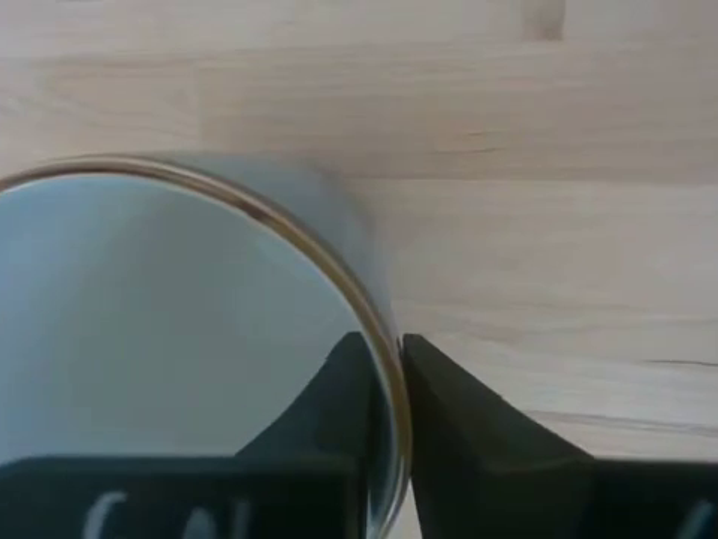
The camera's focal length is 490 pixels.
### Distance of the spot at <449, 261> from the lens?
Around 7.4 in.

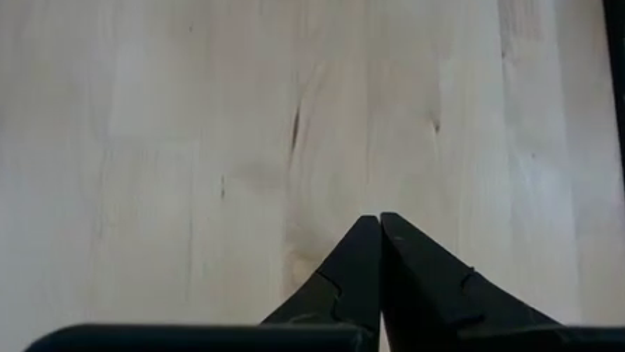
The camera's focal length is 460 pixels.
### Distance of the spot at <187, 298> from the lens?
Around 9.2 in.

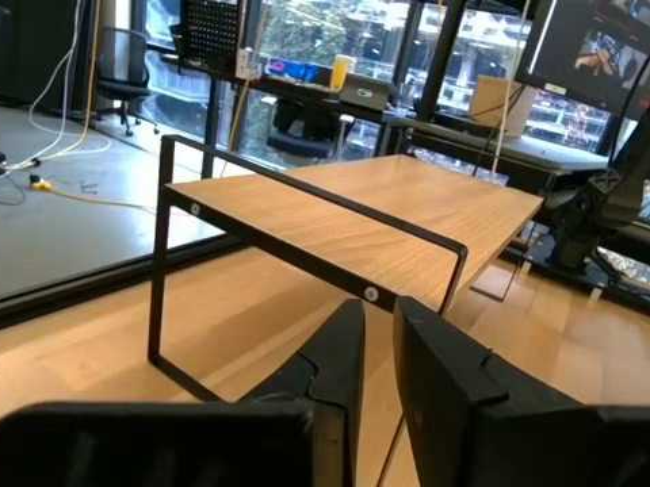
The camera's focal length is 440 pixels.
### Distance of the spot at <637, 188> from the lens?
Around 24.6 in.

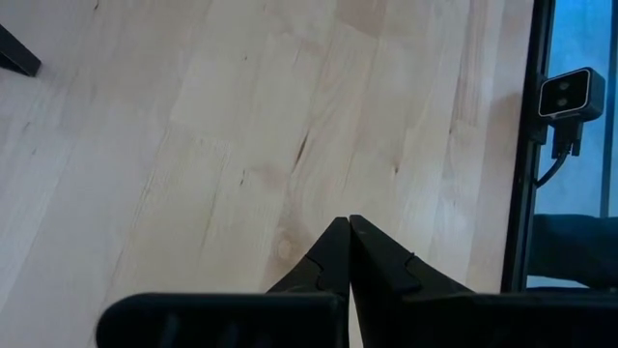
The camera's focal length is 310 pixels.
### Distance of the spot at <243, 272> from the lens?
Around 9.0 in.

